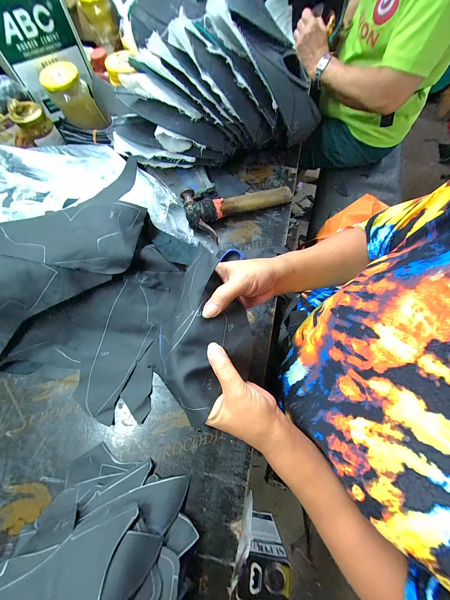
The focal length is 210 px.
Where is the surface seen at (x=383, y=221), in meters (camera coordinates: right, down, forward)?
(0.236, -0.118, 0.318)

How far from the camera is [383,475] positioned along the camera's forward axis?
167mm

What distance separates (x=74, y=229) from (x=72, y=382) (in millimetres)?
241

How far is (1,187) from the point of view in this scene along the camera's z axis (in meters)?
0.335

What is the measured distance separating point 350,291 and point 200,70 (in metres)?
0.437

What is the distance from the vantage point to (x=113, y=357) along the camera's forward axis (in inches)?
13.85

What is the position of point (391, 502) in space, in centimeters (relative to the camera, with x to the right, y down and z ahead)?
(12.3, 15.0, 15.8)

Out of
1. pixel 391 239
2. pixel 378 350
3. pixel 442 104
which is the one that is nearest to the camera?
pixel 378 350

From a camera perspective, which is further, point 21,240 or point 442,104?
point 442,104

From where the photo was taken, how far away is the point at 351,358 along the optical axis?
0.221m

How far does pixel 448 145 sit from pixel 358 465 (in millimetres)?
2196

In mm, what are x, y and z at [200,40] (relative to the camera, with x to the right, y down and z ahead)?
(-41, -440, 362)

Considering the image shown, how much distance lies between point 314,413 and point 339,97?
2.769 feet

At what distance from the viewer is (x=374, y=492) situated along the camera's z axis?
169 mm

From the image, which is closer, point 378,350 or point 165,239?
point 378,350

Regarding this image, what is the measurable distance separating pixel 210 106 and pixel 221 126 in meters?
0.036

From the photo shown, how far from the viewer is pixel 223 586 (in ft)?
0.853

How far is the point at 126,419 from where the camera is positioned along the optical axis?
32.5 cm

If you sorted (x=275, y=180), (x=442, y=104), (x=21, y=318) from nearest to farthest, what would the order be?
(x=21, y=318), (x=275, y=180), (x=442, y=104)

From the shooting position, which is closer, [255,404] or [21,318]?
[255,404]

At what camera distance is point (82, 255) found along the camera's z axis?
30.4 centimetres

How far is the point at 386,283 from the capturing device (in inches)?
8.24

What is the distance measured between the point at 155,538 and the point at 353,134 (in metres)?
1.084
